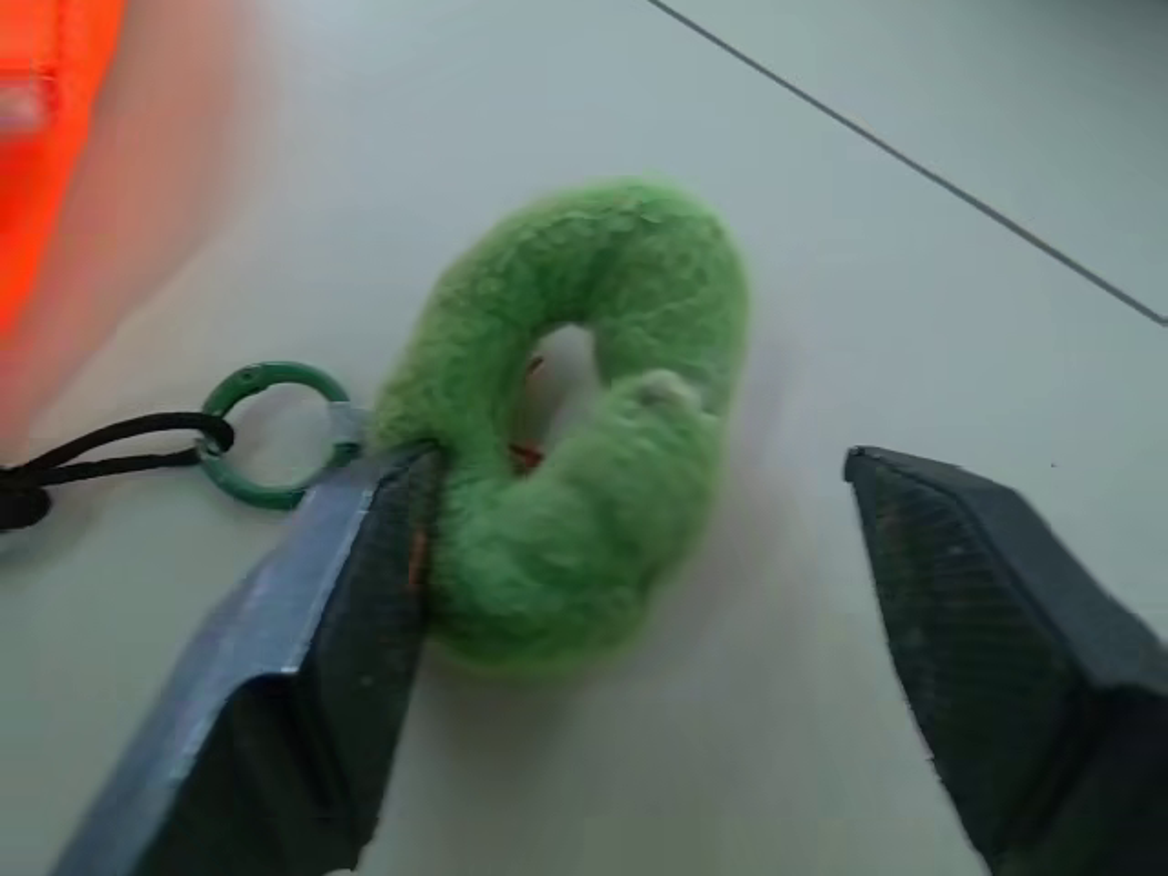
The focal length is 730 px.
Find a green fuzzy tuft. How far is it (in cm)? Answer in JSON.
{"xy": [553, 555], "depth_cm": 8.6}
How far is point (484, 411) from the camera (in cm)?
10.2
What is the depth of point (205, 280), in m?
0.125
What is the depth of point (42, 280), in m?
0.121
